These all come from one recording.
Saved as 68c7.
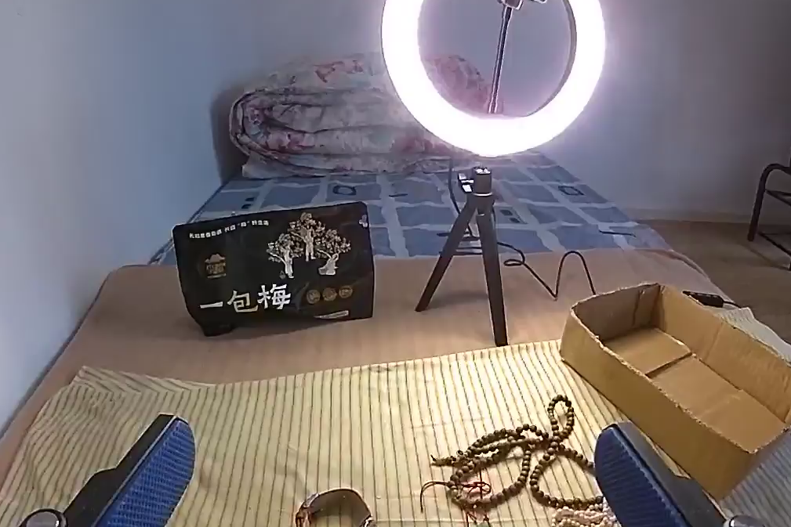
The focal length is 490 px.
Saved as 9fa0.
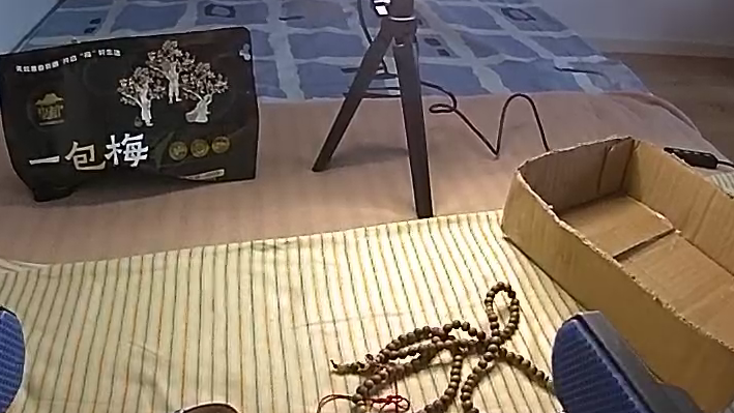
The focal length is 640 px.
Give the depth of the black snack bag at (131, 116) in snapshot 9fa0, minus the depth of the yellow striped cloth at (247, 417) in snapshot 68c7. 121 millimetres
